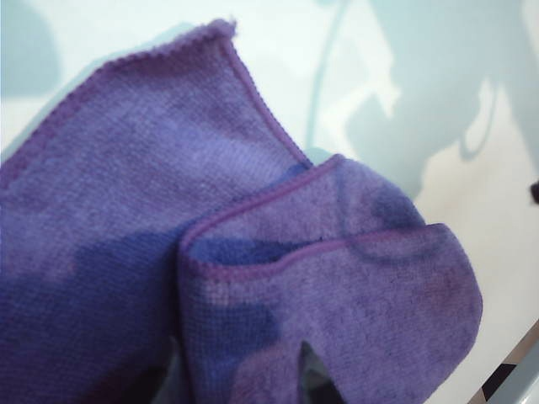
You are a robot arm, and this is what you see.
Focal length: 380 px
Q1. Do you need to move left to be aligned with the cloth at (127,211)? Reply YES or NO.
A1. YES

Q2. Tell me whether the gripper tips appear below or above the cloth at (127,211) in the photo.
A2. below

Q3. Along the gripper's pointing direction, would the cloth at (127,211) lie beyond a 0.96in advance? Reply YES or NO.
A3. YES

